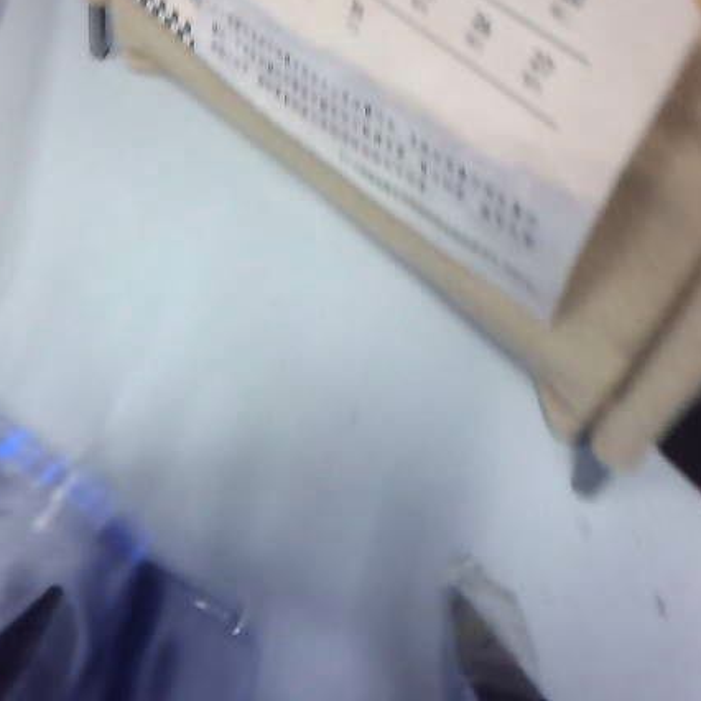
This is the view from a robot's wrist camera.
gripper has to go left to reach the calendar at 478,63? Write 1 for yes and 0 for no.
0

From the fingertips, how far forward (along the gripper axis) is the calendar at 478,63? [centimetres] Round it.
6 centimetres.

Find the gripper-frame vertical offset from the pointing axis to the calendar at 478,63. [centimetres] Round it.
5 centimetres up.

